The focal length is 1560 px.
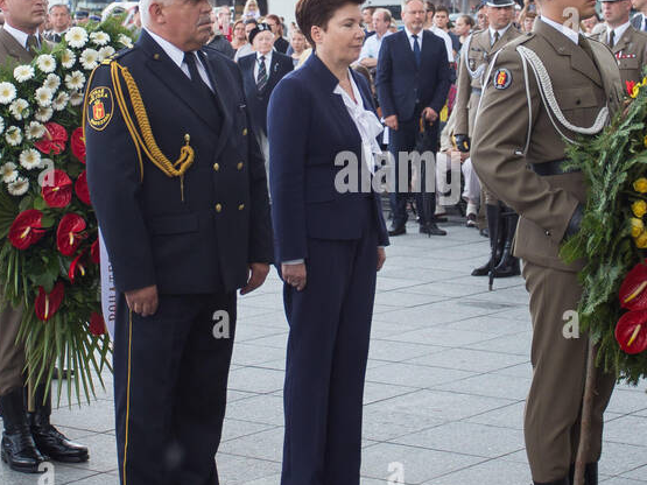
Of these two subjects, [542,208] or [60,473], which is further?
[60,473]

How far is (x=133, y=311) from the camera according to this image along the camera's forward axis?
18.7 ft

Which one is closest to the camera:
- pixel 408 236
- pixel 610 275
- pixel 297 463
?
pixel 610 275

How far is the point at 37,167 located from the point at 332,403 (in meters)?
1.83

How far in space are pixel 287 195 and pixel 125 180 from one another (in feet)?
2.89

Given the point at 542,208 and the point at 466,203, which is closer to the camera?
the point at 542,208

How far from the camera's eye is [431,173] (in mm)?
16833

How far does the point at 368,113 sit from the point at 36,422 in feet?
7.14

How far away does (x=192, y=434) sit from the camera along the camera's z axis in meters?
5.89

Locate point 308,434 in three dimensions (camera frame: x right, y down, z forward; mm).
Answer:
(-60, 769, 6290)

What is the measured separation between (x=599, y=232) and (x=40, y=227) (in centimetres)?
281

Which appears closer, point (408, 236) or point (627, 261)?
point (627, 261)

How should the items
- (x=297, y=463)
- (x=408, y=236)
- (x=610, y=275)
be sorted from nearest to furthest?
(x=610, y=275)
(x=297, y=463)
(x=408, y=236)

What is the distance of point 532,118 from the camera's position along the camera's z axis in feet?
18.4

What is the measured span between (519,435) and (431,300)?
4441 mm

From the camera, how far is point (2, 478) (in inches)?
274

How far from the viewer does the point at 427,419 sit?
26.0 ft

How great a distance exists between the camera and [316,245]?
6.36m

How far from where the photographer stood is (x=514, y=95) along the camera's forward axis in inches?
219

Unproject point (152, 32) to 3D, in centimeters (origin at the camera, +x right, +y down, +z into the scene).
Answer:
(-63, -78, 583)

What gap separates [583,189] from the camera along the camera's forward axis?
5597mm

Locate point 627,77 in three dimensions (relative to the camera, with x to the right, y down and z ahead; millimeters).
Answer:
(1429, -775, 7290)

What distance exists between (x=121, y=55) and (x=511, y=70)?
145 cm
